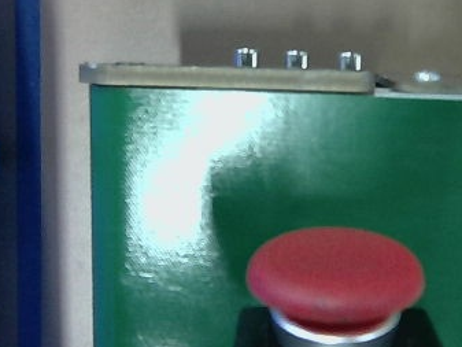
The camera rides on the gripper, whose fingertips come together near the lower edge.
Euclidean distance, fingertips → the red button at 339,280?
approx 2.7 centimetres

